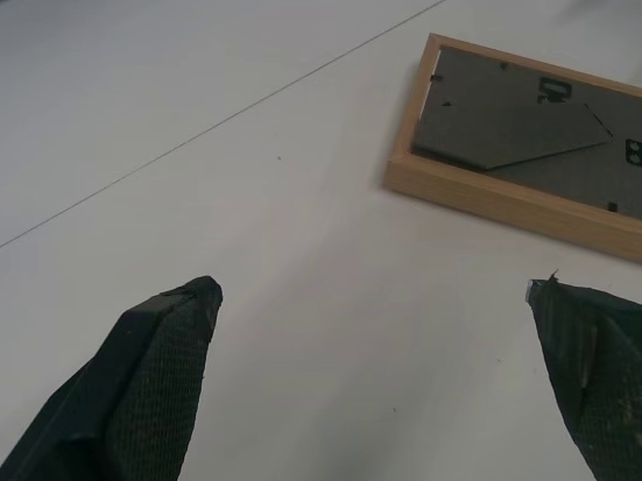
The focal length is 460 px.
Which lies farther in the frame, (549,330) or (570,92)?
(570,92)

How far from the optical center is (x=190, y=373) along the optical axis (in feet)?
0.28

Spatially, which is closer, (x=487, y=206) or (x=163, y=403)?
(x=163, y=403)

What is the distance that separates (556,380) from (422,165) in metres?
0.15

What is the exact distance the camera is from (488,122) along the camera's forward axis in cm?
24.0

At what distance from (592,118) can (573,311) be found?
21.0cm

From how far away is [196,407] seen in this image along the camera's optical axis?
0.09 m

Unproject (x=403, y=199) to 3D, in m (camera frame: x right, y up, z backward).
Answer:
(0.044, 0.022, -0.246)

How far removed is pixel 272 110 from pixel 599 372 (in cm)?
24.3

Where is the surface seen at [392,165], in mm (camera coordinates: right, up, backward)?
(35, 37, -229)

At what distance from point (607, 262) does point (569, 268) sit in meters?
0.02

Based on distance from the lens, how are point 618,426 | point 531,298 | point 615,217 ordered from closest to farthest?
point 618,426
point 531,298
point 615,217

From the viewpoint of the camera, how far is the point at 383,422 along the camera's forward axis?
0.18m

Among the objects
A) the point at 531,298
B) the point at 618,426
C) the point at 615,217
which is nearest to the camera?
the point at 618,426

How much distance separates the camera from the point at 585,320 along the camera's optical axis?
0.08m

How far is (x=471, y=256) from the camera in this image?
22.7cm

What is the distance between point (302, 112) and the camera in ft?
0.92

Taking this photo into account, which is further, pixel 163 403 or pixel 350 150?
pixel 350 150

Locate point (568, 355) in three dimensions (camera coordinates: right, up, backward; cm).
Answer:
(4.6, -2.1, -8.2)

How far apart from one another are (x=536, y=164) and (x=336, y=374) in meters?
0.14

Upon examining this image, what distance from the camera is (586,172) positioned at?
0.23m

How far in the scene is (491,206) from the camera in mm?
227
